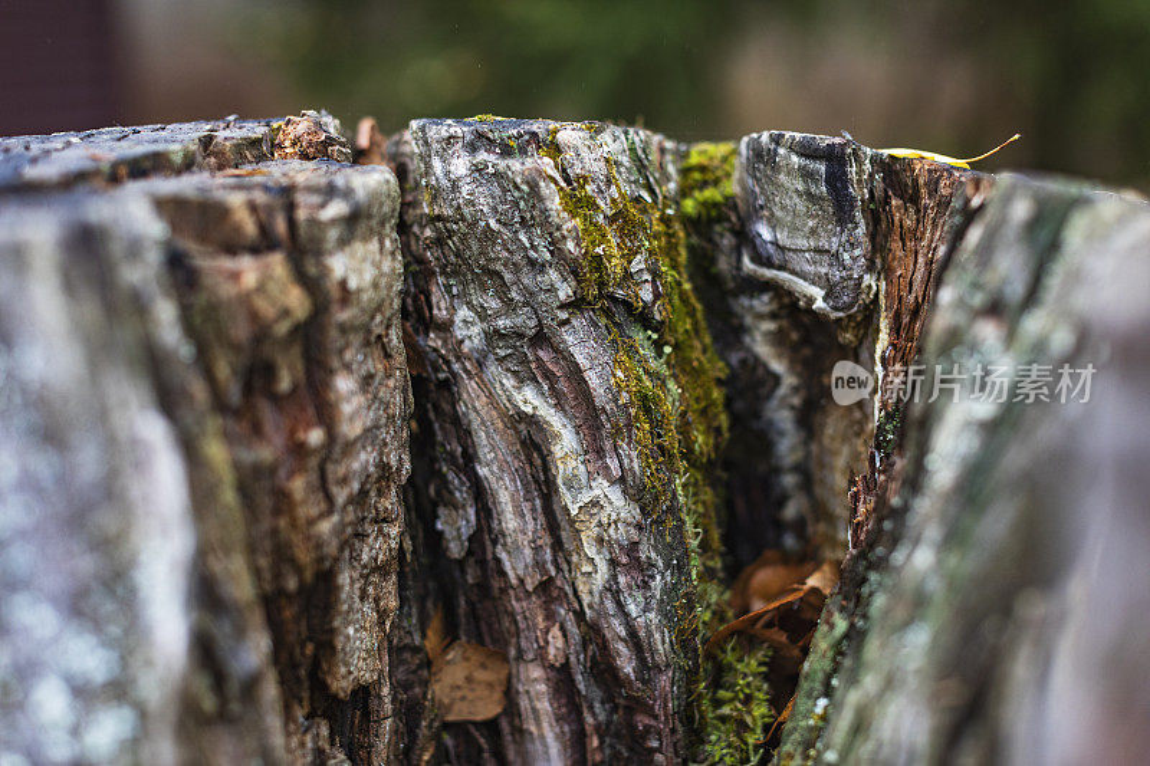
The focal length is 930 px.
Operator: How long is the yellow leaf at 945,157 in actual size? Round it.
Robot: Approximately 0.04 m
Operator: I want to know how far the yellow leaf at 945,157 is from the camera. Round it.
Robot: Approximately 0.26 m
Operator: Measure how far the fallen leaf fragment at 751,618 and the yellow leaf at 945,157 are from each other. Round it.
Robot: Approximately 0.14 m
